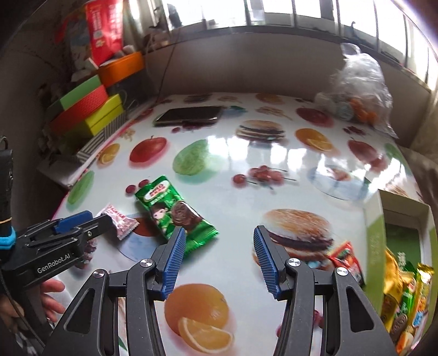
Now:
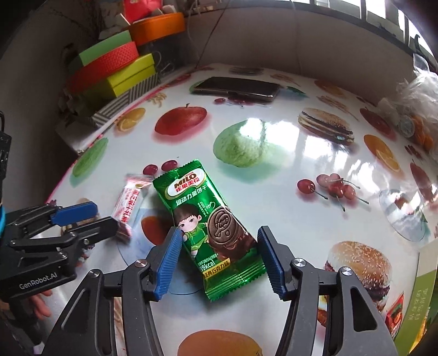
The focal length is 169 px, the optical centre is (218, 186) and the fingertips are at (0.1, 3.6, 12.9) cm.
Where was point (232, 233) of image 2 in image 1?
[187, 215]
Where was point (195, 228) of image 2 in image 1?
[164, 216]
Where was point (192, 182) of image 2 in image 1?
[161, 189]
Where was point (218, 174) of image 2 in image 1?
[177, 182]
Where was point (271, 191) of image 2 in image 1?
[213, 187]
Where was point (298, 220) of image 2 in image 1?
[234, 202]
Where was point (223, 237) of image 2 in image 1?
[181, 218]
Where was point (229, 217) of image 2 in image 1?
[184, 206]
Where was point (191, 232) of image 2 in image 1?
[161, 219]
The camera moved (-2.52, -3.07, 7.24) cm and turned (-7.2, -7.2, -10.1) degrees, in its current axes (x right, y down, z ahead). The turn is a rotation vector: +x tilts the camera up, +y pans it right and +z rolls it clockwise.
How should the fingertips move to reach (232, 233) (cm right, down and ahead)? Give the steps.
In image 1: (187, 215)
Lens distortion: small
Corrected for the turn = (187, 215) rotated by (7.2, 7.2, 10.1) degrees = (206, 189)
Parallax in y = 189 − 233 = -44 px
Pixels from centre = 189 − 186 = 3 px
Depth = (focal length × move down − pixels from centre × move ahead) ÷ parallax = (169 × (-3.07) − 3 × 7.24) ÷ (-44) = (-518.83 − 21.72) ÷ (-44) = -540.55 ÷ (-44) = 12.3 cm
Right of the camera = (x − centre x) × depth ÷ focal length = (232 − 218) × 12.3 ÷ 169 = 1.0 cm
Down from the camera = (y − centre y) × depth ÷ focal length = (233 − 186) × 12.3 ÷ 169 = 3.4 cm
From the fingertips = (right, down, depth) − fingertips = (1.0, 3.4, 12.3) − (0.1, 3.6, 12.9) = (0.9, -0.2, -0.6) cm
Between the fingers? yes
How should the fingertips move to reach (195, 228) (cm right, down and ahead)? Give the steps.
In image 1: (164, 216)
Lens distortion: small
Corrected for the turn = (164, 216) rotated by (7.2, 7.2, 10.1) degrees = (185, 186)
Parallax in y = 186 − 228 = -42 px
Pixels from centre = 186 − 186 = 0 px
Depth = (focal length × move down − pixels from centre × move ahead) ÷ parallax = (169 × (-3.07) − 0 × 7.24) ÷ (-42) = (-518.83 − 0) ÷ (-42) = -518.83 ÷ (-42) = 12.4 cm
Right of the camera = (x − centre x) × depth ÷ focal length = (195 − 218) × 12.4 ÷ 169 = -1.7 cm
Down from the camera = (y − centre y) × depth ÷ focal length = (228 − 186) × 12.4 ÷ 169 = 3.1 cm
From the fingertips = (right, down, depth) − fingertips = (-1.7, 3.1, 12.4) − (0.1, 3.6, 12.9) = (-1.8, -0.5, -0.5) cm
Between the fingers? yes
